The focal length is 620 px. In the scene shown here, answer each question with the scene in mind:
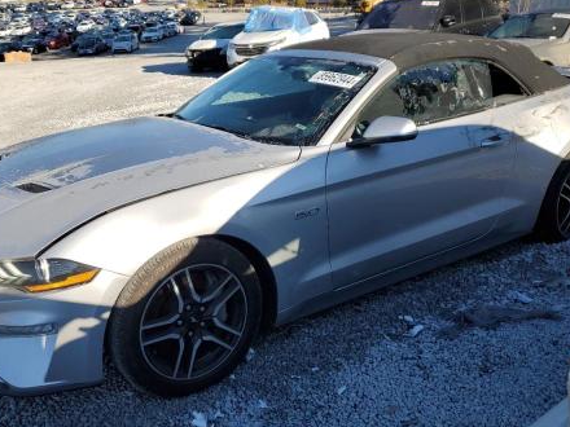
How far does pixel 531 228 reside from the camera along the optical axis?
4147 millimetres

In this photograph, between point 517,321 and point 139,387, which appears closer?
point 139,387

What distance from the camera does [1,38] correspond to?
51853 millimetres

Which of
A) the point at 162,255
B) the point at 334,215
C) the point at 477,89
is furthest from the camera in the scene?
the point at 477,89

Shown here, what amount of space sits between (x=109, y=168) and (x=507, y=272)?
2.60m

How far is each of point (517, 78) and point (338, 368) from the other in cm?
219

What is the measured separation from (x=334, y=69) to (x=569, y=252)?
2087 millimetres

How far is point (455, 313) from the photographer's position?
359 centimetres

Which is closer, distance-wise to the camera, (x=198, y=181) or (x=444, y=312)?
(x=198, y=181)

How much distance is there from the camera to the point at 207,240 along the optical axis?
9.02 ft

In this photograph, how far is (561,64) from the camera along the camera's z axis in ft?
31.6

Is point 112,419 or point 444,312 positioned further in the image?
point 444,312

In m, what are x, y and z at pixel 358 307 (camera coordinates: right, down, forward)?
(0.43, 0.55, 3.69)

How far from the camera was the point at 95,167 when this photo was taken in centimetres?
303

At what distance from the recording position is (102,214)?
8.42ft

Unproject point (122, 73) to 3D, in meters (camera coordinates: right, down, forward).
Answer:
(-4.78, -4.14, 18.15)

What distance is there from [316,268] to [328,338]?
50cm

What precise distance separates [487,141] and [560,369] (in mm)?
1325

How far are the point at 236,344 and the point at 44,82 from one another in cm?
1574

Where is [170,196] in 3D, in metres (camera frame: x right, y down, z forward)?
(-0.50, -0.08, 2.70)

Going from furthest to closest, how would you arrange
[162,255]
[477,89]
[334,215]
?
[477,89]
[334,215]
[162,255]

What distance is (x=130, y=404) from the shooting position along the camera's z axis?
2.88 metres

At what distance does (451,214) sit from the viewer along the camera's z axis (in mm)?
3604
